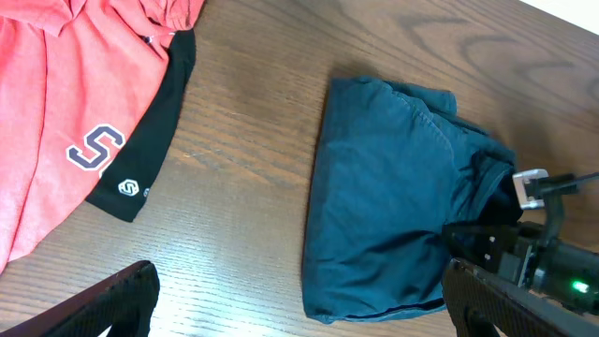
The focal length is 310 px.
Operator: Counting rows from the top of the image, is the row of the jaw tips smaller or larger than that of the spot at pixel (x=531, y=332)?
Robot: smaller
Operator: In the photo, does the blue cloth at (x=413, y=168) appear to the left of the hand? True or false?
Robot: false
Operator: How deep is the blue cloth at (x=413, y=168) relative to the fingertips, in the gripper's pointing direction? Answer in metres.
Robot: 0.275 m
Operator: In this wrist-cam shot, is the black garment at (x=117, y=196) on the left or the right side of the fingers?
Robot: left
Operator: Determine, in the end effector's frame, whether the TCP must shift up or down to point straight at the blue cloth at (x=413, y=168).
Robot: down
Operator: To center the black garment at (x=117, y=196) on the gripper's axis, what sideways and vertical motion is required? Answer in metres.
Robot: 0.189 m to the left, 0.089 m down
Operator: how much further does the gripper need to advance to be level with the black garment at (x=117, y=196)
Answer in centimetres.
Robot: 19.4 cm
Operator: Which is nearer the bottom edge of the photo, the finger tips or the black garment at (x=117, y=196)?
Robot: the finger tips
